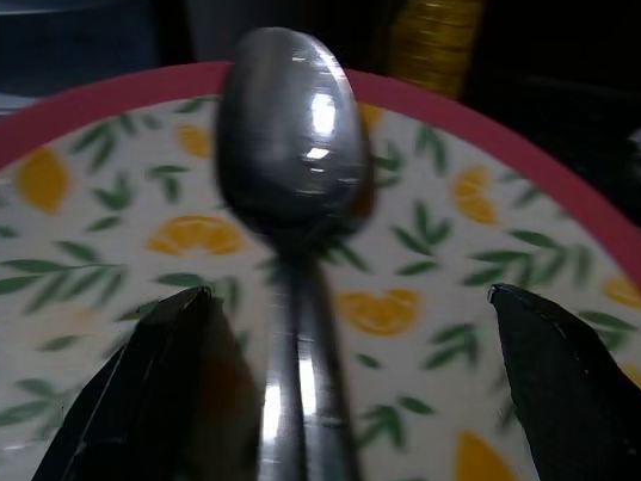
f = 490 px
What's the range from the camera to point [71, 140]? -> about 13.6 cm
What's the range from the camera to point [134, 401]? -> about 7.1 cm
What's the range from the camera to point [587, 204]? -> about 15.0 cm
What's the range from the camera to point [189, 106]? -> about 14.9 cm
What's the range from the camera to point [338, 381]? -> about 10.2 cm
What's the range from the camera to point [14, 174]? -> about 13.1 cm
